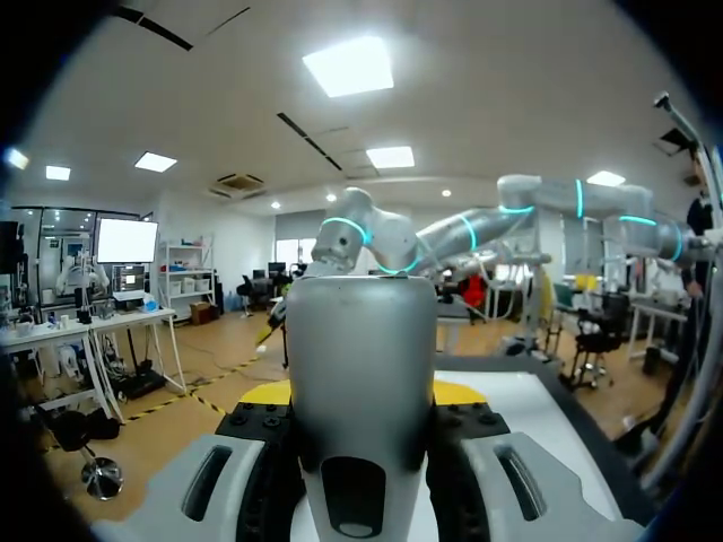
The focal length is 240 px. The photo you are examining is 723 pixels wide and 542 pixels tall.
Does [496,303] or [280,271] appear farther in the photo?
[280,271]

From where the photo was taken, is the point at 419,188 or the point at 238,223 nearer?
the point at 419,188

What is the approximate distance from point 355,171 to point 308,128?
143.5 cm

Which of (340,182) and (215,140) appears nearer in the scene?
(215,140)

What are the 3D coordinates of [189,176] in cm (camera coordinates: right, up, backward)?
(-292.7, 169.4, -286.2)

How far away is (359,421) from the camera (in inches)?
2.73

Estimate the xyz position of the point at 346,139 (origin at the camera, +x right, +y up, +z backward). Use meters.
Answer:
(-0.256, 1.711, -2.560)

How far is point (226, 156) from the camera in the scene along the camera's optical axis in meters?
2.555

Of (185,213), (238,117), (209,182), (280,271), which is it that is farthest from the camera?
(280,271)

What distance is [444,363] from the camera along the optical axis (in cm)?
72.6

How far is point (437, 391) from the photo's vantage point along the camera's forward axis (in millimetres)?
92

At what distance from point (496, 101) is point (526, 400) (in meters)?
2.406

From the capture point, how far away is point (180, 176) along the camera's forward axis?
2777 millimetres

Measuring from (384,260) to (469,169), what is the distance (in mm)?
3547

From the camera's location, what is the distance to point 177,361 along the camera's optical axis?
1.373m

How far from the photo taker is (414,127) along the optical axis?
224.8cm

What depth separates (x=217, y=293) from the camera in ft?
14.120

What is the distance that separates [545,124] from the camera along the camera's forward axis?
63.83 inches

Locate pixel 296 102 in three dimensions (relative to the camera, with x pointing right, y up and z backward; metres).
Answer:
(-0.666, 1.674, -1.731)

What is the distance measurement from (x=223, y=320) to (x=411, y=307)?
4.810m

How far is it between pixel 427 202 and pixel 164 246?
5329 mm

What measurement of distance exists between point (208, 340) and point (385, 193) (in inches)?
156.13

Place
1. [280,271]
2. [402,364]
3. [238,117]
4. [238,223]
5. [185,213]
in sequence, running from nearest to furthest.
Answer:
[402,364], [238,117], [185,213], [238,223], [280,271]
